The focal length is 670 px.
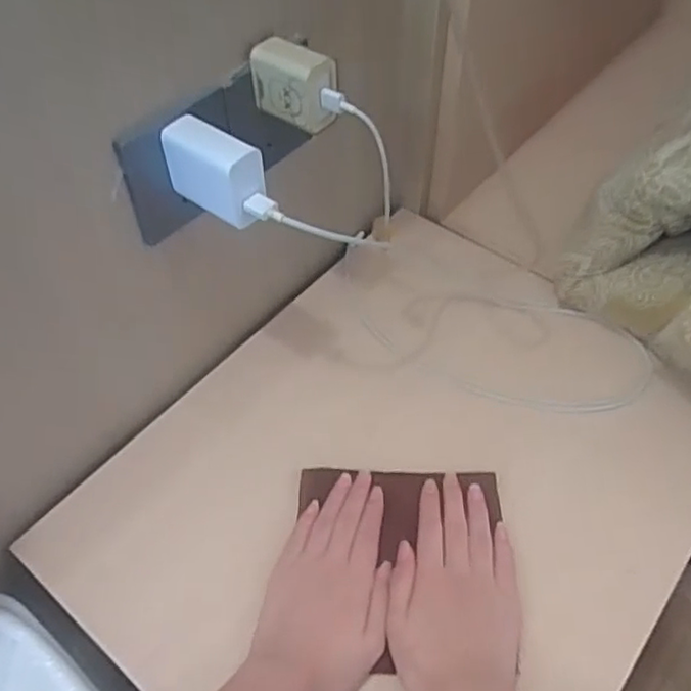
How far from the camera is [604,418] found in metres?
0.564

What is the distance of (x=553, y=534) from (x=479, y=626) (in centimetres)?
12.1

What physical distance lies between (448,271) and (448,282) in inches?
0.56

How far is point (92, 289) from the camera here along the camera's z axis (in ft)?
1.477

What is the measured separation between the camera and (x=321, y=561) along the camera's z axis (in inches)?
18.35

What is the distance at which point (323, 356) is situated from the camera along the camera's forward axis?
0.605m

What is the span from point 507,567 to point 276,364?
25.8 cm

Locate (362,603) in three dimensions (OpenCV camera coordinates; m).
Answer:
(0.011, 0.172, 0.445)

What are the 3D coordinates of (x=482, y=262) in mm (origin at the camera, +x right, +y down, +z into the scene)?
(137, -83, 665)

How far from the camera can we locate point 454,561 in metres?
0.471

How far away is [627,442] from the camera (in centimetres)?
55.3

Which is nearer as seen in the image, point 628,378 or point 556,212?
point 628,378

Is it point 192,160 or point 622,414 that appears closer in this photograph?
point 192,160

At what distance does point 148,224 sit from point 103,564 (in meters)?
0.248

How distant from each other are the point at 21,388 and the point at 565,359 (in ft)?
1.436

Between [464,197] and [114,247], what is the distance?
0.423 meters

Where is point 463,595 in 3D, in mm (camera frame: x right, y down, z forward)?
(80, 168, 449)

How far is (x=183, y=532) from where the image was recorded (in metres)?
0.501

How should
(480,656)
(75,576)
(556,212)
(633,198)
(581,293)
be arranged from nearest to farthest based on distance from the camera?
(480,656)
(75,576)
(633,198)
(581,293)
(556,212)

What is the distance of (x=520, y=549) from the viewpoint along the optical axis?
1.673 feet

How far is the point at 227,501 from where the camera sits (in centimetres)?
51.8

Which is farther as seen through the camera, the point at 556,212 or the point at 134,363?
the point at 556,212

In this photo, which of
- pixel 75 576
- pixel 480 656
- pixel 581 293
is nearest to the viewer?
pixel 480 656
